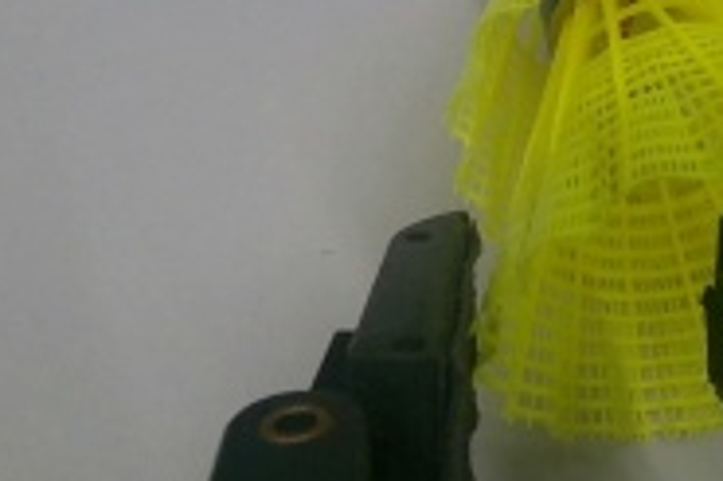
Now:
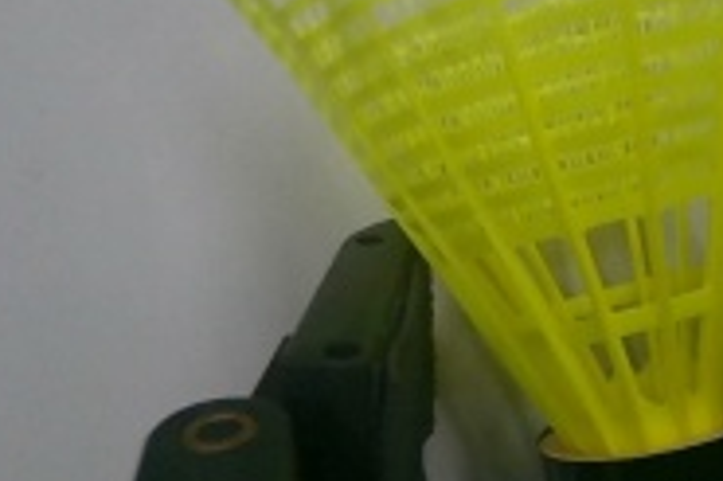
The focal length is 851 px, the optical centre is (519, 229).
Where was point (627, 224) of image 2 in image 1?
moved
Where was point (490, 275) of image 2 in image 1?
moved
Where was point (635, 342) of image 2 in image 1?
moved
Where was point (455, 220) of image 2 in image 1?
moved
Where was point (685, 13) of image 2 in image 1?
moved
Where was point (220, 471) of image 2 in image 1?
on the gripper
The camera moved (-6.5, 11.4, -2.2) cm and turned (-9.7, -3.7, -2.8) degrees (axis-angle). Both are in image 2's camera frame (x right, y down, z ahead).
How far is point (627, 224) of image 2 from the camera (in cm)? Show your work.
Same point in image 1: it moved, so can't triangulate
Estimated depth ≈ 7.7 cm
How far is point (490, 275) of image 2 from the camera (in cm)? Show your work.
Same point in image 1: it moved, so can't triangulate
Estimated depth ≈ 8.0 cm
